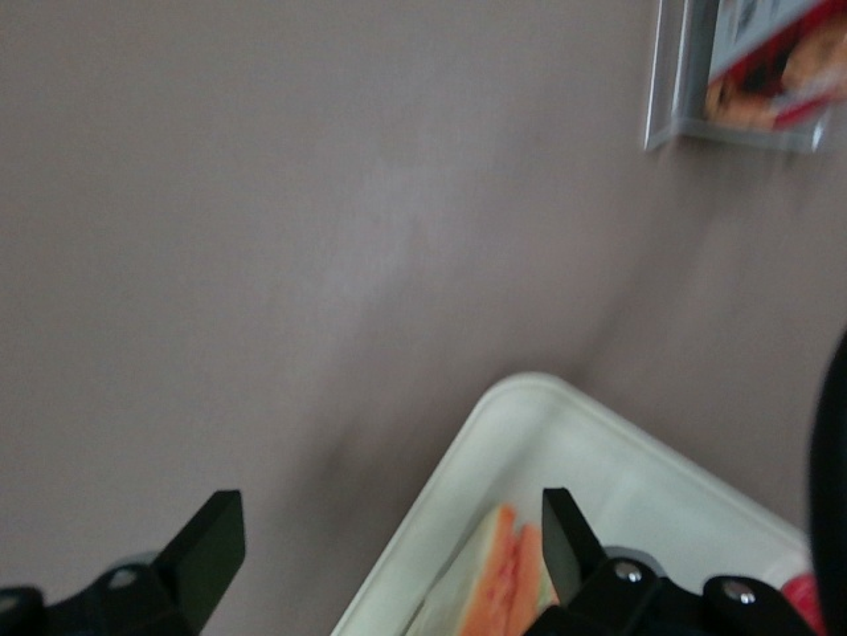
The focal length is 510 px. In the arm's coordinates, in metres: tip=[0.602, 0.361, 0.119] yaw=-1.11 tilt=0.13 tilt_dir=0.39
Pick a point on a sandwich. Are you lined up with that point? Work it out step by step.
Sandwich: pixel (510, 583)
Spot straight below the gripper: (411, 415)
Gap right in the image ≈ 0.050 m
Gap up in the image ≈ -0.084 m
Image right, in the arm's axes = (cos(yaw), sin(yaw)) = (cos(-1.11), sin(-1.11)) = (0.445, -0.896)
Image up, in the arm's axes = (-sin(yaw), cos(yaw)) = (0.896, 0.445)
Move = gap right × image right + gap up × image up = 0.050 × (0.445, -0.896) + (-0.084) × (0.896, 0.445) = (-0.053, -0.082) m
Target = tip + move = (0.602, 0.361) + (-0.053, -0.082) = (0.549, 0.279) m
Length of the move = √((-0.053)² + (-0.082)²) = 0.098 m
Lined up (within 0.02 m)? 0.098 ≥ 0.02, so no
